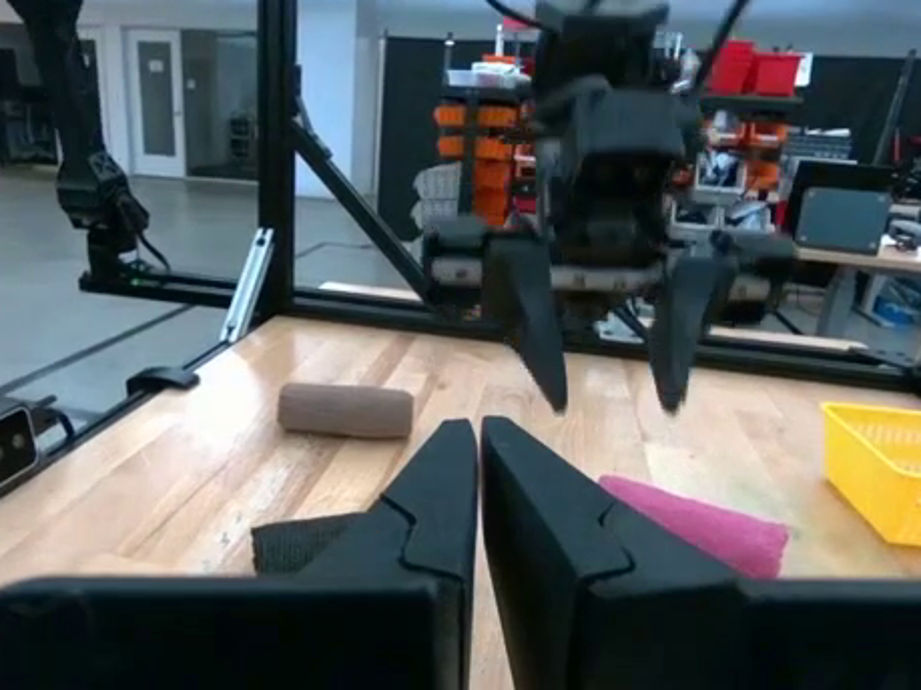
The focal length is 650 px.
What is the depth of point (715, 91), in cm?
205.0
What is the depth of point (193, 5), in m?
4.609
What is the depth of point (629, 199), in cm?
32.1
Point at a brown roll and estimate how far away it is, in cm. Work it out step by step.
Pixel: (364, 412)
Opposite edges: (277, 405), (411, 416)
Size in the image = √((411 - 277)² + (416 - 405)²) = 134 px
Physical size ≈ 10.6 cm
Distance = focal length · physical size / size in the image = 650 · 10.6 / 134 = 51.4 cm
